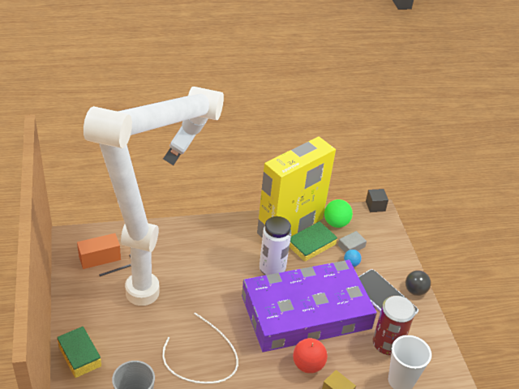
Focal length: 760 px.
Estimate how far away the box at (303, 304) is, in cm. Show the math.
Real span ≈ 25.7 cm
Opposite edges: (248, 316), (366, 291)
Span in pixels = √((366 - 248)² + (316 - 291)²) = 121 px
Depth = focal length × real span / span in pixels = 760 × 25.7 / 121 = 161.4 cm
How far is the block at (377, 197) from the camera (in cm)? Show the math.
Real span ≈ 5.6 cm
Opposite edges: (377, 189), (377, 211)
Span in pixels = 211 - 189 = 22 px
Depth = focal length × real span / span in pixels = 760 × 5.6 / 22 = 193.5 cm
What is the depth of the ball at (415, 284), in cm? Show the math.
Real span ≈ 5.5 cm
Opposite edges: (409, 291), (427, 273)
Span in pixels = √((427 - 409)² + (291 - 273)²) = 25 px
Depth = focal length × real span / span in pixels = 760 × 5.5 / 25 = 167.2 cm
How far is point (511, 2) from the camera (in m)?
4.383
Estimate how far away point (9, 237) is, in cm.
276.2
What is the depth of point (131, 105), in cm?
339.3
